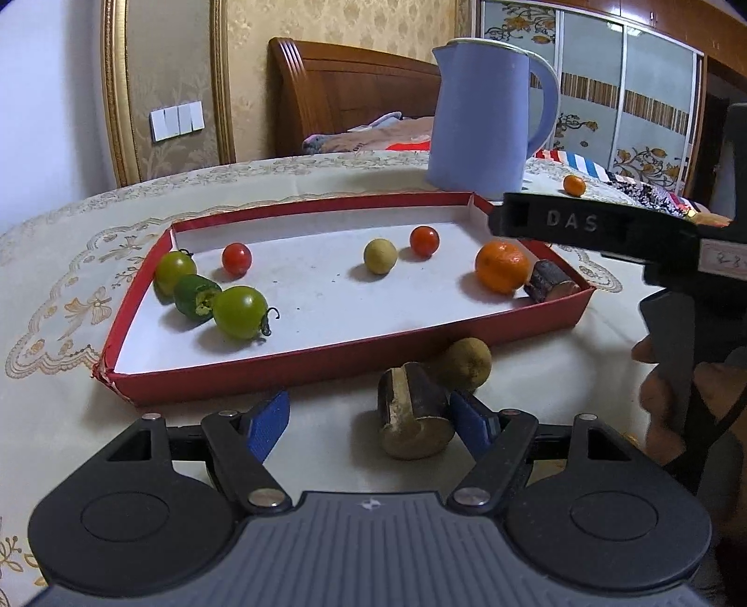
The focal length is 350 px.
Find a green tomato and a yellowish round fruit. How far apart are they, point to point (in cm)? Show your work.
Green tomato: pixel (239, 308), depth ≈ 19.9 cm
Yellowish round fruit: pixel (379, 253), depth ≈ 26.7 cm
Offset in the image plane ≈ 9.5 cm
Depth offset = 26.7 - 19.9 = 6.8 cm
Distance = √(offset in the image plane² + depth offset²) = √(9.5² + 6.8²) = 11.7 cm
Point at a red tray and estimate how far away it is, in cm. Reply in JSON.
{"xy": [346, 321], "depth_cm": 23.2}
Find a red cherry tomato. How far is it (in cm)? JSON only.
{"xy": [237, 257], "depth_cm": 26.4}
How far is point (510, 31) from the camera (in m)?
2.444
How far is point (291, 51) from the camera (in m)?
0.979
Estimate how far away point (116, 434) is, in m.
0.147
